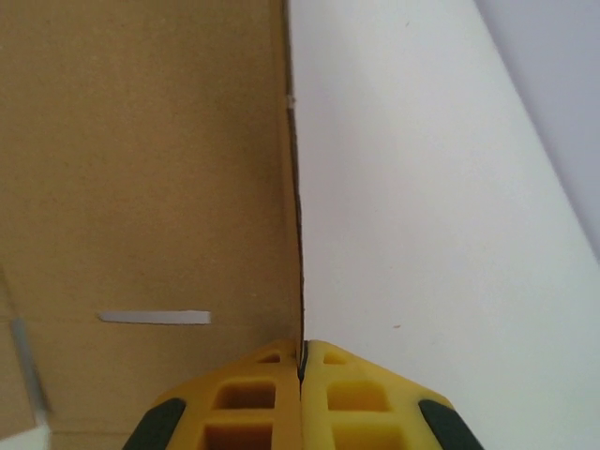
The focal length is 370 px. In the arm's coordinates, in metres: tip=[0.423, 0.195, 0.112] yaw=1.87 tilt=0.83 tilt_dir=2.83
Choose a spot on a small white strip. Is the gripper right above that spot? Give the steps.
Small white strip: pixel (161, 318)
Spot straight below the gripper: (199, 334)
Offset right in the image ≈ -0.022 m
Offset up in the image ≈ 0.009 m
Image right, in the arm's axes = (cos(yaw), sin(yaw)) = (cos(1.87), sin(1.87)) = (-0.295, 0.956)
Image up, in the arm's axes = (-sin(yaw), cos(yaw)) = (-0.956, -0.295)
Move = offset right × image right + offset up × image up = -0.022 × (-0.295, 0.956) + 0.009 × (-0.956, -0.295) = (-0.002, -0.024) m
New position = tip + move = (0.423, 0.195) + (-0.002, -0.024) = (0.421, 0.171) m
Distance to move = √((-0.002)² + (-0.024)²) = 0.024 m
Lined up (within 0.02 m)? 0.024 ≥ 0.02, so no
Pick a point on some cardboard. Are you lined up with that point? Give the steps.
Cardboard: pixel (132, 173)
Spot straight below the gripper: (199, 334)
Offset right in the image ≈ -0.038 m
Offset up in the image ≈ 0.060 m
Image right, in the arm's axes = (cos(yaw), sin(yaw)) = (cos(1.87), sin(1.87)) = (-0.295, 0.956)
Image up, in the arm's axes = (-sin(yaw), cos(yaw)) = (-0.956, -0.295)
Move = offset right × image right + offset up × image up = -0.038 × (-0.295, 0.956) + 0.060 × (-0.956, -0.295) = (-0.046, -0.054) m
New position = tip + move = (0.423, 0.195) + (-0.046, -0.054) = (0.377, 0.141) m
Distance to move = √((-0.046)² + (-0.054)²) = 0.071 m
Lined up (within 0.02 m)? 0.071 ≥ 0.02, so no
